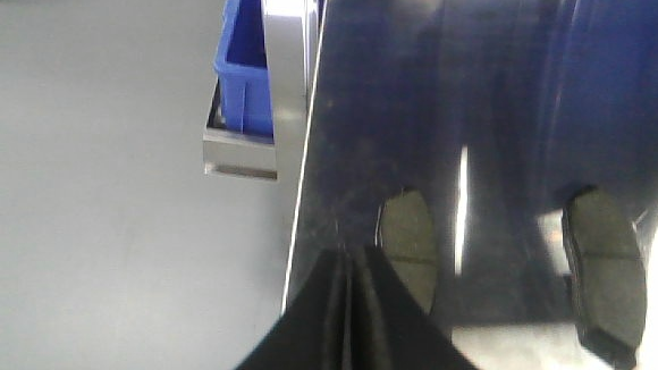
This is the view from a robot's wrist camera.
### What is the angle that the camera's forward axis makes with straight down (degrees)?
around 34 deg

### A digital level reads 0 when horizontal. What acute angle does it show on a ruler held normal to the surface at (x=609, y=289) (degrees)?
around 85 deg

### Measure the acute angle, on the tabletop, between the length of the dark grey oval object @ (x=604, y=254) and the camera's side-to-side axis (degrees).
around 82 deg

